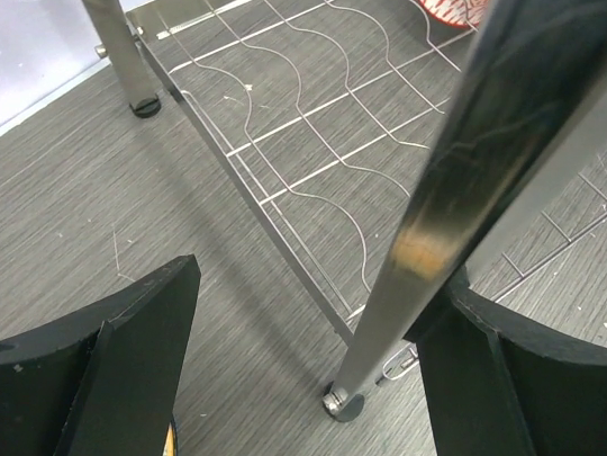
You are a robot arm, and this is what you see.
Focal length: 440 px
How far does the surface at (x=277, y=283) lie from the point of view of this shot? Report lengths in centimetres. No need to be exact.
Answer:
Roughly 29 centimetres from the viewpoint.
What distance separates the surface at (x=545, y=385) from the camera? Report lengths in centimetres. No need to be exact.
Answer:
6 centimetres.
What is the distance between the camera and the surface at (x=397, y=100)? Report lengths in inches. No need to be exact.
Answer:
Looks like 14 inches.
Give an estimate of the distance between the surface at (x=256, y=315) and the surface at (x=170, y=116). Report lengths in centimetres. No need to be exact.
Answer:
They're about 18 centimetres apart.
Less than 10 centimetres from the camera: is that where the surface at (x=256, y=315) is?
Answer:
No.
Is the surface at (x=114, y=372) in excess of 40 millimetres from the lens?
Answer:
Yes.
